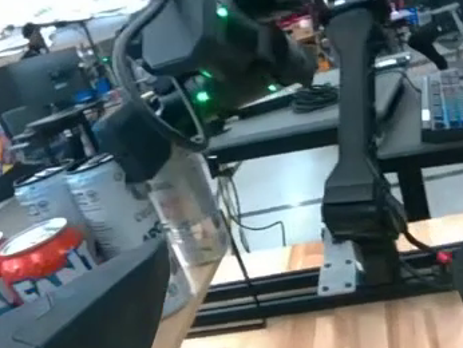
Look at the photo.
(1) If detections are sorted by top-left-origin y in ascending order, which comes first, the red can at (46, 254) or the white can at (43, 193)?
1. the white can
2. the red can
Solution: 1. the white can
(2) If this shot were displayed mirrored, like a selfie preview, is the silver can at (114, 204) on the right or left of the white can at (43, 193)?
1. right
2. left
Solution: 2. left
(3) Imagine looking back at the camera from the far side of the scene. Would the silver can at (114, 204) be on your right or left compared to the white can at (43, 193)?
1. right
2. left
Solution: 2. left
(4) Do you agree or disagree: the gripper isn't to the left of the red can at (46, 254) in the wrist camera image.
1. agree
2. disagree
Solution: 1. agree
